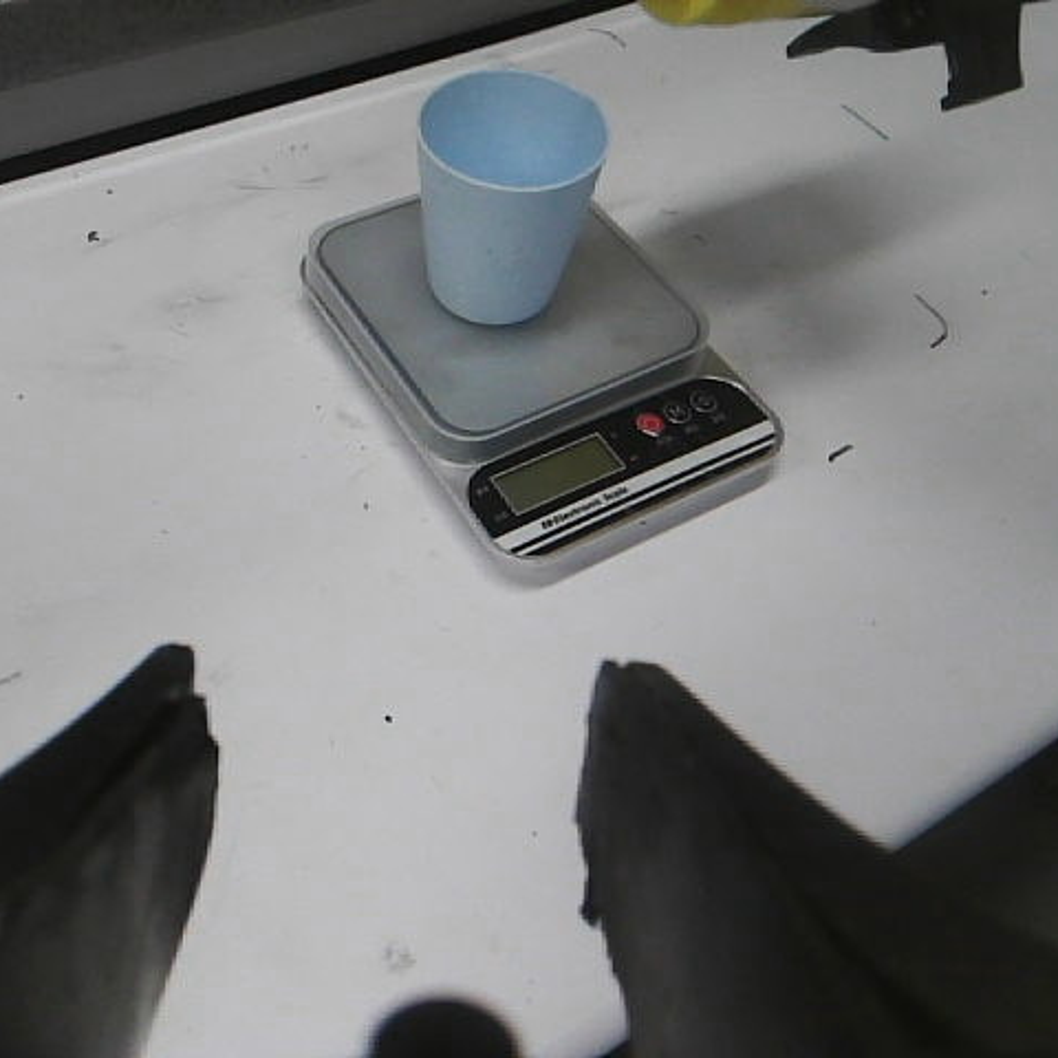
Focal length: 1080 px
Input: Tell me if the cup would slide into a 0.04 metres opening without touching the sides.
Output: No
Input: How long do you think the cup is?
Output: About 0.100 metres
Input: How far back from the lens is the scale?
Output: About 0.464 metres
